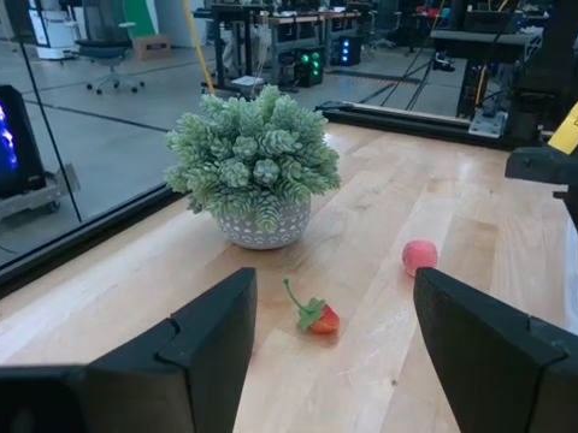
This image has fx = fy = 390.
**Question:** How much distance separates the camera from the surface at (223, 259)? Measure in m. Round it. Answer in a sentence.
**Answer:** In camera coordinates, the surface at (223, 259) has a depth of 0.37 m.

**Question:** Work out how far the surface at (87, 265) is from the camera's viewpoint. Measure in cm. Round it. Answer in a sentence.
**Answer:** The z-distance from the camera to the surface at (87, 265) is 36 cm.

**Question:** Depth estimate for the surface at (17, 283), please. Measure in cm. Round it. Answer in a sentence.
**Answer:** The depth of the surface at (17, 283) is 33 cm.

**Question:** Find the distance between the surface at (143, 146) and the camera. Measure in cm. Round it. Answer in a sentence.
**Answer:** The camera is separated from the surface at (143, 146) by 284 cm.

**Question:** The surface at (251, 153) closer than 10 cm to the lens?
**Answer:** no

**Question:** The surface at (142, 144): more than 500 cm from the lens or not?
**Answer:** no

